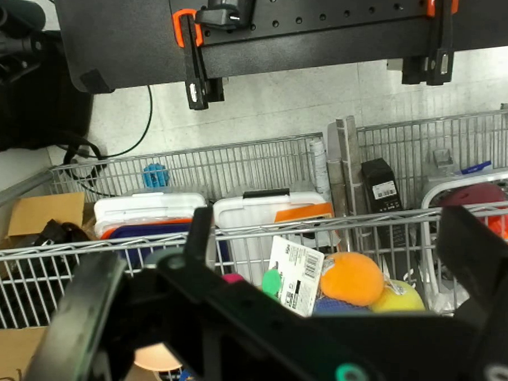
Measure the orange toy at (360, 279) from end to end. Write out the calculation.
True span ≈ 7.8 cm
Opposite edges: (323, 272), (383, 284)
Span in pixels = √((383 − 323)² + (284 − 272)²) = 61 px
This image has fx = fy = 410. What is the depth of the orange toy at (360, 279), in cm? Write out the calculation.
Distance from the camera = focal length × true span / span in pixels = 410 × 7.8 / 61 = 52.4 cm
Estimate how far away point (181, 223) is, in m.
1.018
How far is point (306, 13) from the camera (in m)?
0.439
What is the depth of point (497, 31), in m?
0.431
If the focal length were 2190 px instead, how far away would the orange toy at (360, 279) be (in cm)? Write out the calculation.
Distance from the camera = focal length × true span / span in pixels = 2190 × 7.8 / 61 = 280.0 cm
